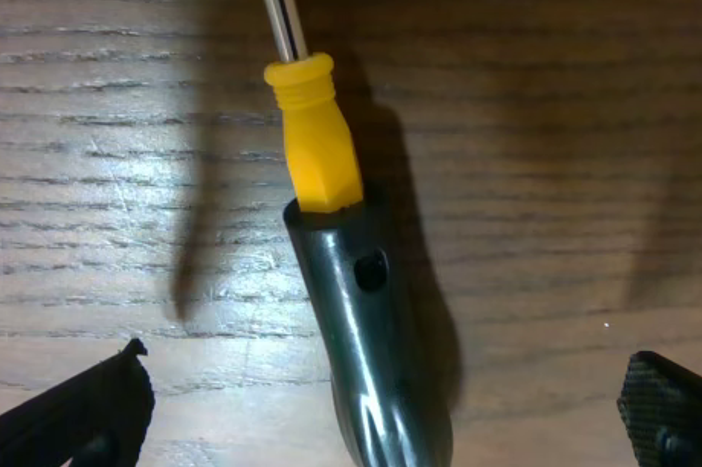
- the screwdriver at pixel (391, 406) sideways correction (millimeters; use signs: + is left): -2
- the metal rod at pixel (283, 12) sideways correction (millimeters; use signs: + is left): +15
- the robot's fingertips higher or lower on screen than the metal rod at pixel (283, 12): lower
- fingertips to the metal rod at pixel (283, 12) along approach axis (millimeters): 7
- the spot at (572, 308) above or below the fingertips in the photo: above
